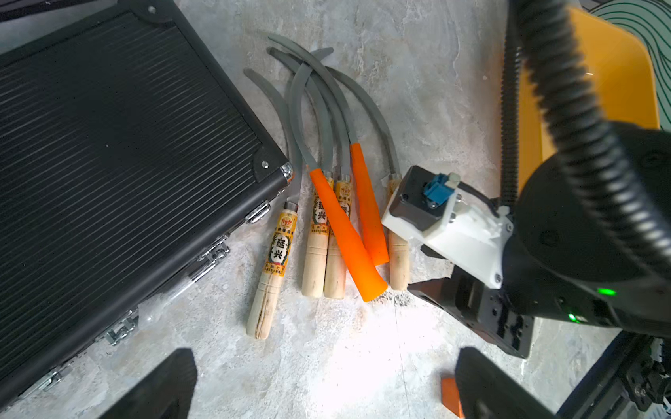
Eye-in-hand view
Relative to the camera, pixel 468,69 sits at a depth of 423 millimetres.
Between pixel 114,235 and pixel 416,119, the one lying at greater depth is pixel 416,119.
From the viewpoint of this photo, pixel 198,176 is 227 millimetres away.
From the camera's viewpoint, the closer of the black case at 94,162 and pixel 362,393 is the black case at 94,162.
